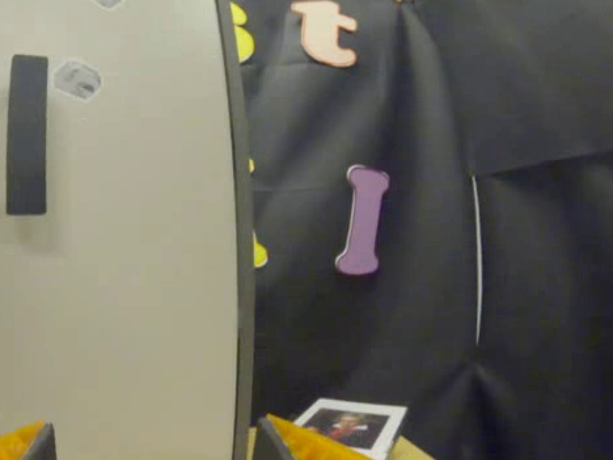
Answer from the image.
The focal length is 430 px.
Figure out whether pixel (51, 408) or pixel (190, 347) is nearer the camera.

pixel (51, 408)

distance pixel (260, 142) and pixel (51, 408)
I need it in metres. Leave out the unit.

0.798

Pixel (445, 434) is how far from the camera? I need it in metres. Leave out the unit.

1.092

In this picture, how far from the camera is pixel (89, 451)? I need it in metres. Leave out the unit.

0.289

What's the distance from my viewpoint to pixel (260, 142)? I need it in metres. Leave out the unit.

0.953

How much distance separates the camera from pixel (265, 266)? I need it in metres. Leave out the unit.

0.946

What's the camera depth reading for pixel (324, 285)? I need it in metres. Leave out the unit.

1.002

